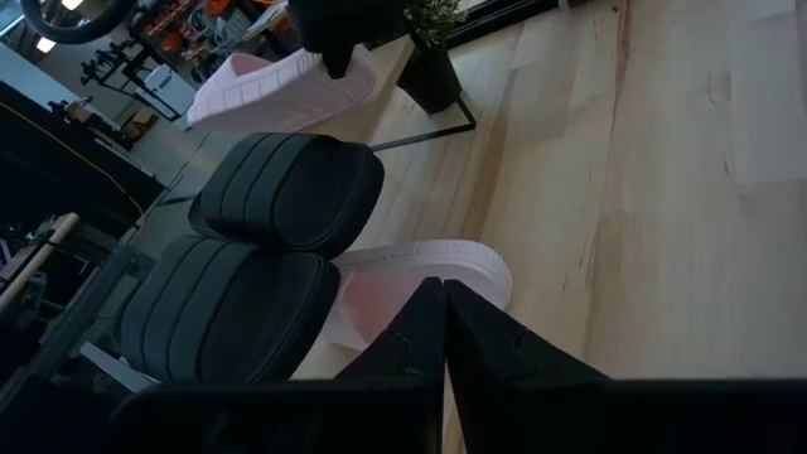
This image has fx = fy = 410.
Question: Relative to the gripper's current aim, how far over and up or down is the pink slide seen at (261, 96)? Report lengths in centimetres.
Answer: left 13.8 / up 4.5

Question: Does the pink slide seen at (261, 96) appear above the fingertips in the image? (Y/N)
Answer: Y

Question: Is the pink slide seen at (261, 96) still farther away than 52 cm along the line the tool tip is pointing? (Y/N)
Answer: N

